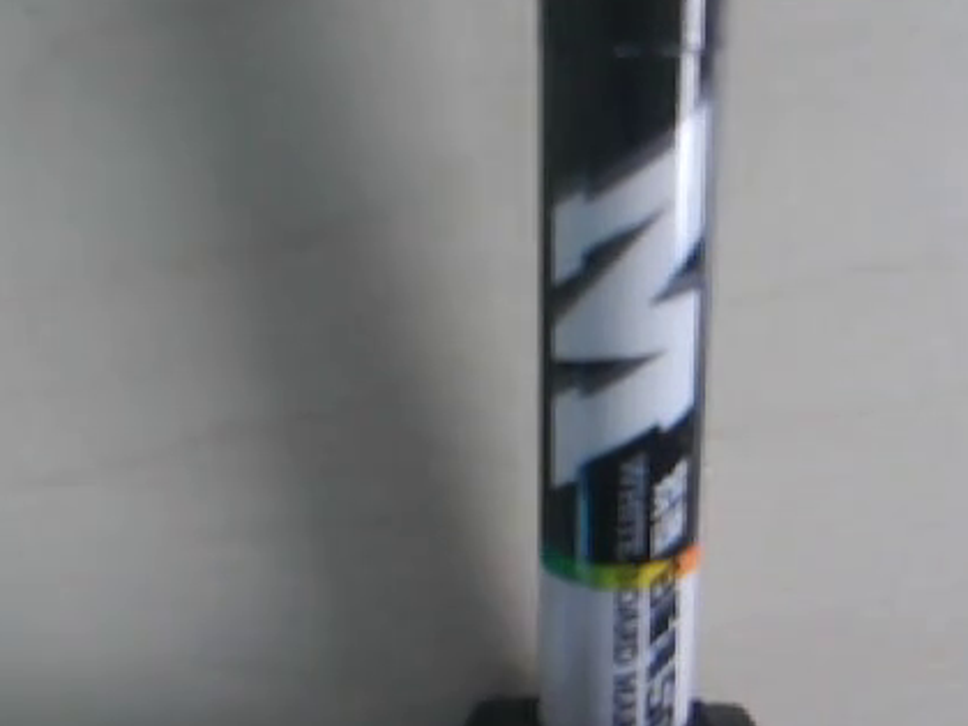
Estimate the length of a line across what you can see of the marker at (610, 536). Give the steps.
Actual size: about 1.3 cm
Edges: (543, 536), (697, 537)
Apparent size = sqrt((697 - 543)^2 + (537 - 536)^2) = 154 px
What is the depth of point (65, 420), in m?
0.106
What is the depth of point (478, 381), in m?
0.114
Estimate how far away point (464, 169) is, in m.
0.108
